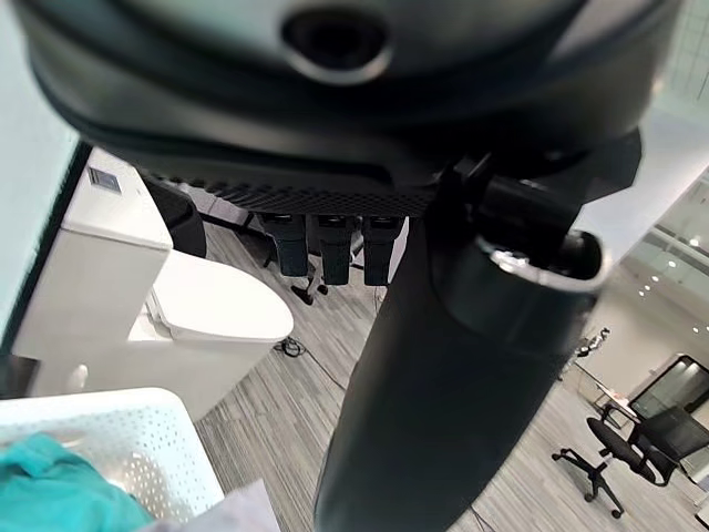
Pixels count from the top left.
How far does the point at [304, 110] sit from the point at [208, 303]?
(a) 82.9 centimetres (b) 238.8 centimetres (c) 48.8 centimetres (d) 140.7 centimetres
a
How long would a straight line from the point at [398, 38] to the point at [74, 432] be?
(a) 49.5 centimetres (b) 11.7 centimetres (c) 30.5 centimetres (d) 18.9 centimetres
a
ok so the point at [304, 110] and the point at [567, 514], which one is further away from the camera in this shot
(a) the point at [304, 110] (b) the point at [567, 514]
b
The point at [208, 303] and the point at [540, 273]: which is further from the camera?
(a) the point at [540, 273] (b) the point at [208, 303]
b
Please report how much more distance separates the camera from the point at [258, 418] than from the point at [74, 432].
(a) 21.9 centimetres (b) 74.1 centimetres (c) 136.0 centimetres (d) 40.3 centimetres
b
